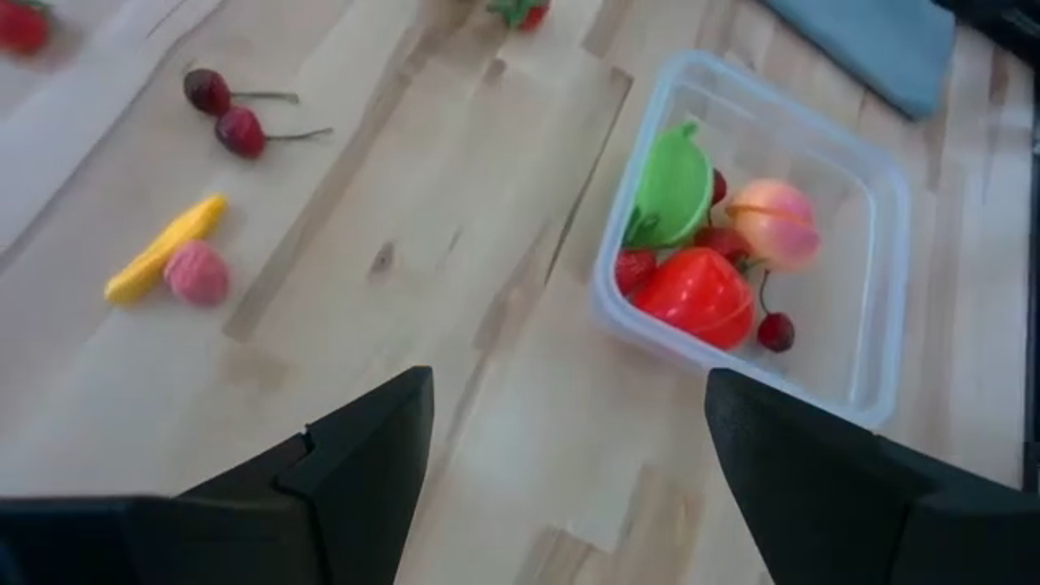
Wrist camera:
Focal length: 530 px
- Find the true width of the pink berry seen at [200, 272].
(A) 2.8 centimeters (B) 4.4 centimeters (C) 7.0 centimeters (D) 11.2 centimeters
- A
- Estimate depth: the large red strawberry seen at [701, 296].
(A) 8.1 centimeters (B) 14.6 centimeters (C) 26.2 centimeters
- C
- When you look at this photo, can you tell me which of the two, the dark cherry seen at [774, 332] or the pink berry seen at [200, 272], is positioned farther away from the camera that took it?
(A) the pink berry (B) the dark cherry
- B
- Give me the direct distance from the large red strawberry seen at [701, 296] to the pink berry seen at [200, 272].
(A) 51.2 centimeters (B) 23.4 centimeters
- B
